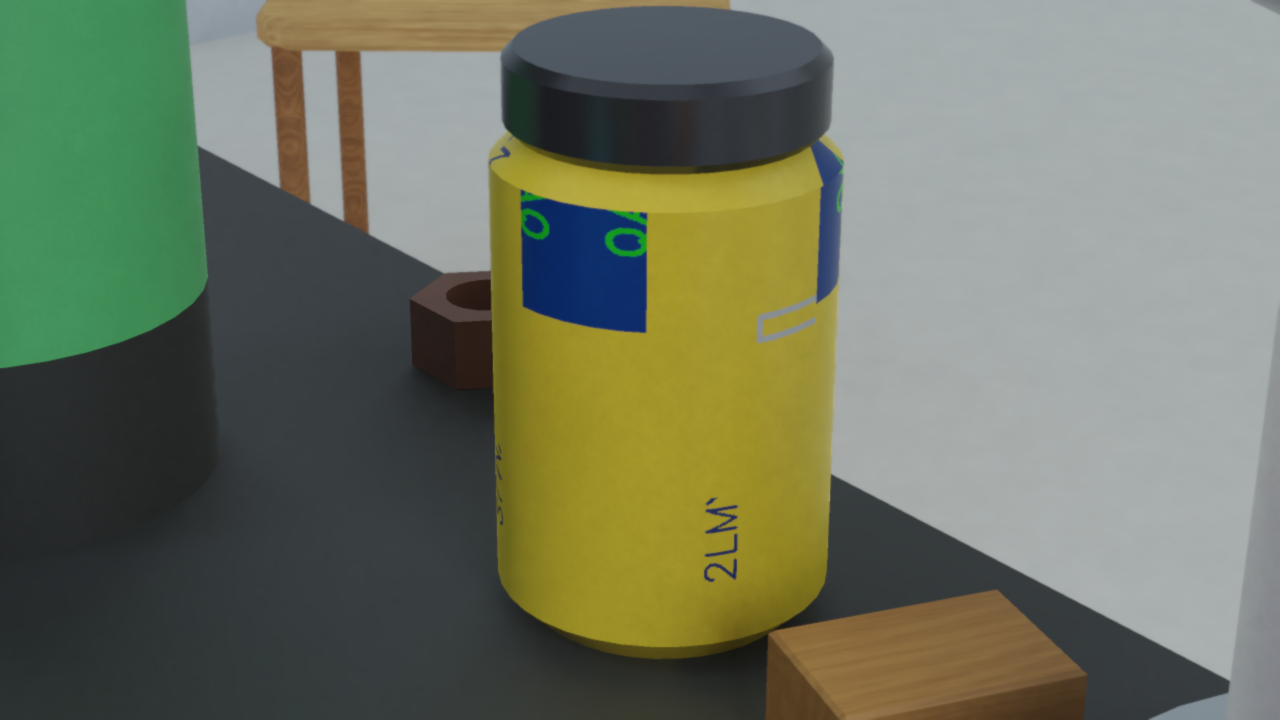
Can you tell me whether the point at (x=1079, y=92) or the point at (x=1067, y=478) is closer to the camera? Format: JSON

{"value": "point at (x=1067, y=478)"}

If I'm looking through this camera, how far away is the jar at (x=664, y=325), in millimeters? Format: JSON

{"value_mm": 354}

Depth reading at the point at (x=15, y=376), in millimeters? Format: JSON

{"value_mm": 406}

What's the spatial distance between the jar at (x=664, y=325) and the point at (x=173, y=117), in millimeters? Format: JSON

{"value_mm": 122}

